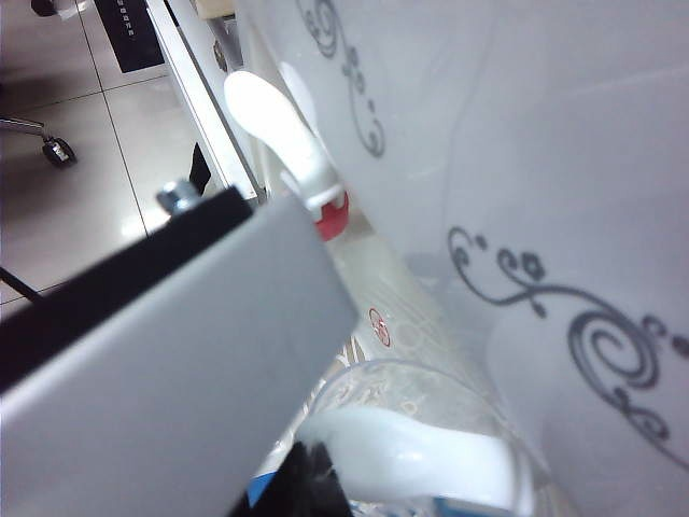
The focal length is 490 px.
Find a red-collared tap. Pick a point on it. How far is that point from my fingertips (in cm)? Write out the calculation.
Where the fingertips would meet: at (304, 447), depth ≈ 9.6 cm
Red-collared tap: at (328, 215), depth ≈ 16.8 cm
Forward = object depth − fingertip depth = 16.8 − 9.6 = 7.2 cm
Right of the fingertips ≈ 0.1 cm
Down from the fingertips ≈ -5.1 cm
Total distance = √(forward² + right² + down²) = √(7.2² + 0.1² + (-5.1)²) = 8.8 cm
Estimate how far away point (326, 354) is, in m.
0.063
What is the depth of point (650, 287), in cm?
5.5
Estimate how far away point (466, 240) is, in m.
0.085
